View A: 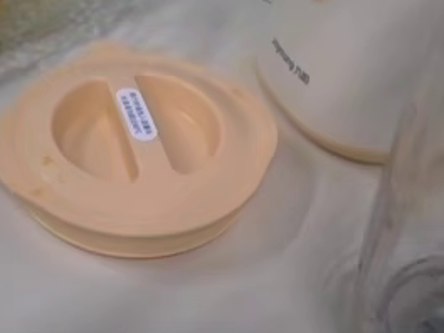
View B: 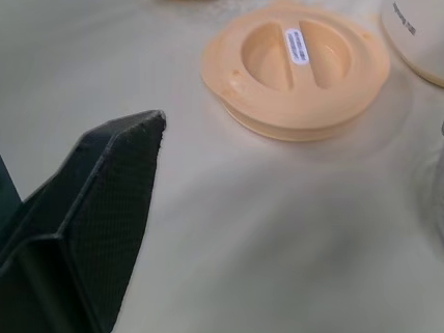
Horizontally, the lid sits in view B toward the right.
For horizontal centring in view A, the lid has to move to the right.
